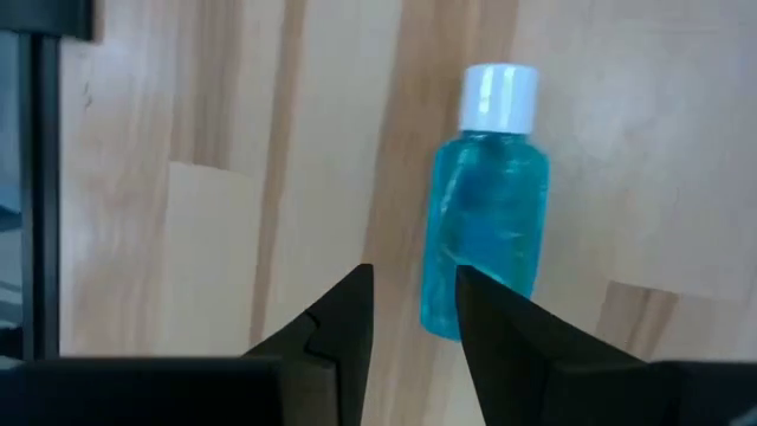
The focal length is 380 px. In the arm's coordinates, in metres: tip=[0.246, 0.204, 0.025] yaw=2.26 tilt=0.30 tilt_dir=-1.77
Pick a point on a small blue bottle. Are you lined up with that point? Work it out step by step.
Small blue bottle: pixel (487, 215)
Going straight down, the gripper lands at: (422, 258)
Gap right in the image ≈ 0.020 m
Gap up in the image ≈ 0.017 m
Image right, in the arm's axes = (cos(yaw), sin(yaw)) = (cos(2.26), sin(2.26)) = (-0.636, 0.772)
Image up, in the arm's axes = (-sin(yaw), cos(yaw)) = (-0.772, -0.636)
Move = gap right × image right + gap up × image up = 0.020 × (-0.636, 0.772) + 0.017 × (-0.772, -0.636) = (-0.026, 0.005) m
Target = tip + move = (0.246, 0.204) + (-0.026, 0.005) = (0.220, 0.209) m
Length of the move = √((-0.026)² + 0.005²) = 0.026 m
Lined up (within 0.02 m)? 0.026 ≥ 0.02, so no
